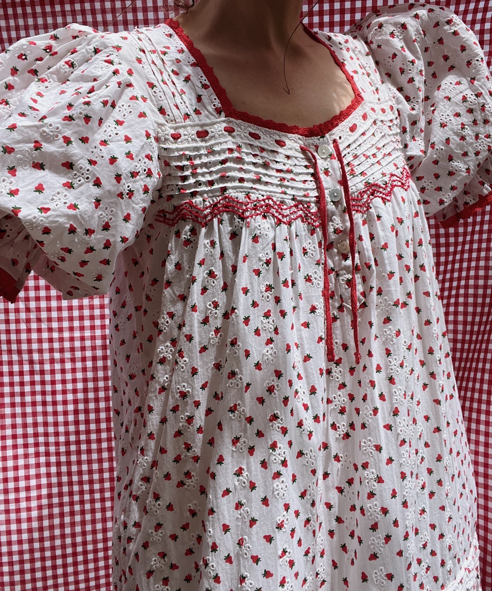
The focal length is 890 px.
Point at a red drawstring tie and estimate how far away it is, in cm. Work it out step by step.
Position in the image: (326, 244)
Endpoints: (333, 141), (356, 363)
Size in the image = sqrt((356 - 333)**2 + (363 - 141)**2) = 223 px
True size ~ 27.0 cm
Distance from the camera = focal length * true size / size in the image = 890 * 27.0 / 223 = 107.8 cm
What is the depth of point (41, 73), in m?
1.028
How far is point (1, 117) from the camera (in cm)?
100.0
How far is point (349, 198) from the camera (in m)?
1.082
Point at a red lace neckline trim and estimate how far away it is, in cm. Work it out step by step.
Position in the image: (258, 119)
Endpoints: (163, 22), (346, 117)
Size in the image = sqrt((346 - 163)**2 + (117 - 22)**2) = 206 px
True size ~ 25.0 cm
Distance from the camera = focal length * true size / size in the image = 890 * 25.0 / 206 = 108.0 cm
